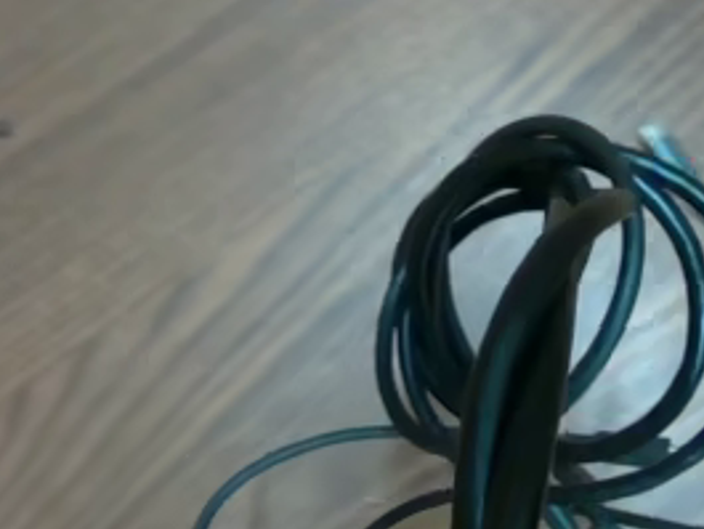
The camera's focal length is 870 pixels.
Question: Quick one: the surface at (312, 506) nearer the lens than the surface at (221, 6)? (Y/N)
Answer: Y

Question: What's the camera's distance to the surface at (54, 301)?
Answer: Roughly 39.2 cm

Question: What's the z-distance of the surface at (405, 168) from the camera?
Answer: Roughly 37.6 cm

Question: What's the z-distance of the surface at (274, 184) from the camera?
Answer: Roughly 38.5 cm

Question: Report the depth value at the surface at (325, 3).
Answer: Roughly 39.8 cm

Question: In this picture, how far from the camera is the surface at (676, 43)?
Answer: Roughly 36.5 cm

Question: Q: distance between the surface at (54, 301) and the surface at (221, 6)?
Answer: Roughly 14.8 cm

